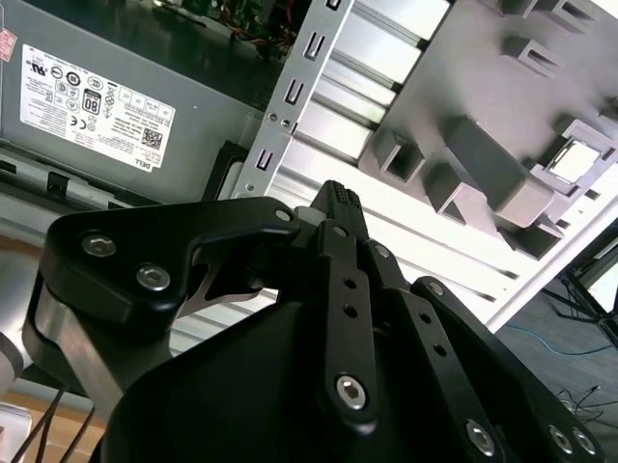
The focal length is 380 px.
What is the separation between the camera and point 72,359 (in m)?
0.075

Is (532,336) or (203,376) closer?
(203,376)

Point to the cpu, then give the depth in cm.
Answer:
(575,161), 34.9 cm

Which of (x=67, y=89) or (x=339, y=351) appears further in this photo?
(x=67, y=89)

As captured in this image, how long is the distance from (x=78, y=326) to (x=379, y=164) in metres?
0.303

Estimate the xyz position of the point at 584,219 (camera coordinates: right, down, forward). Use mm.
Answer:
(295, -11, 404)

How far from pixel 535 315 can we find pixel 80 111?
182.1 centimetres

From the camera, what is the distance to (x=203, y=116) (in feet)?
0.659

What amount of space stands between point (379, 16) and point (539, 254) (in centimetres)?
27.2

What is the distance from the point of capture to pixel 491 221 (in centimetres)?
40.1

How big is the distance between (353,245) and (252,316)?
0.044 metres

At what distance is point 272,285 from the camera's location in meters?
0.114

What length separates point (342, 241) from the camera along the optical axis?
11.5 cm

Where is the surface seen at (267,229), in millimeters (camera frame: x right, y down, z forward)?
(-11, 0, 106)

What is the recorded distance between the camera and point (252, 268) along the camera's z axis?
11.2cm

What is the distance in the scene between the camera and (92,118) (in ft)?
0.669

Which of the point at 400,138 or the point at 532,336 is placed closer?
the point at 400,138

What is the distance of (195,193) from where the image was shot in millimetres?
224
